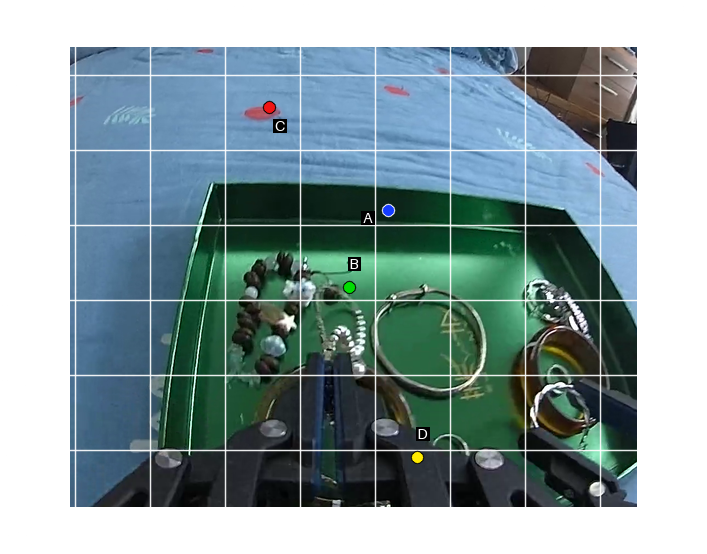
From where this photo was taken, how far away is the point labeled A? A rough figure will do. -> 240 millimeters.
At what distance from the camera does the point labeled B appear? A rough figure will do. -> 206 millimeters.
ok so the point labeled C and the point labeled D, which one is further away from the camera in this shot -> The point labeled C.
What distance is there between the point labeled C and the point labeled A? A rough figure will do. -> 241 millimeters.
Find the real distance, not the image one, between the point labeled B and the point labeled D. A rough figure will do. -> 143 millimeters.
